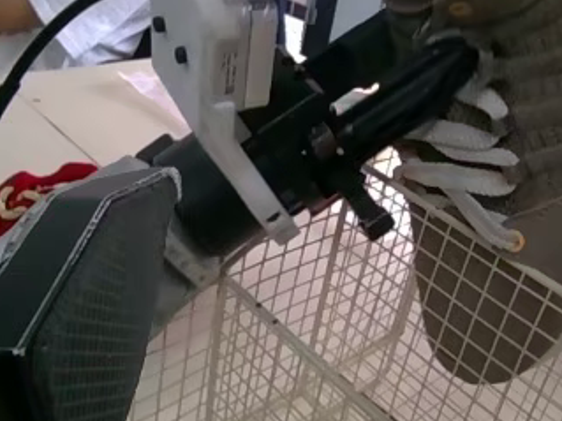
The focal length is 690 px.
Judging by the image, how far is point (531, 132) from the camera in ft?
0.728

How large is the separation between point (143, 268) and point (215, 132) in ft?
0.411

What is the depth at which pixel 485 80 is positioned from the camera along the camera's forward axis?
221 millimetres

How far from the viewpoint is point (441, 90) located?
22.2cm

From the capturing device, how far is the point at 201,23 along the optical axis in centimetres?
19.3

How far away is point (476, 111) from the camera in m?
0.227

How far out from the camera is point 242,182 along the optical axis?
8.93 inches

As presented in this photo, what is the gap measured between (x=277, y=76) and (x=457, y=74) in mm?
59

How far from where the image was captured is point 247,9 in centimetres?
19.5

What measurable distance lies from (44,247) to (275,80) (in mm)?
159

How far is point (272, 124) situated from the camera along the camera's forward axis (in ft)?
0.740

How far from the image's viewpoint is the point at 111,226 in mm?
80

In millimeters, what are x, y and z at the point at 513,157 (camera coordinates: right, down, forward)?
(80, -18, 229)

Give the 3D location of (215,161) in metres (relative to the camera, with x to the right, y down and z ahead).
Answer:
(-0.020, -0.016, 0.223)

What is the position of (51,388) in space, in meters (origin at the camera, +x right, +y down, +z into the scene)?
(-0.021, 0.016, 0.066)

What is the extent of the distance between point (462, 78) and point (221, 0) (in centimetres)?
8.3
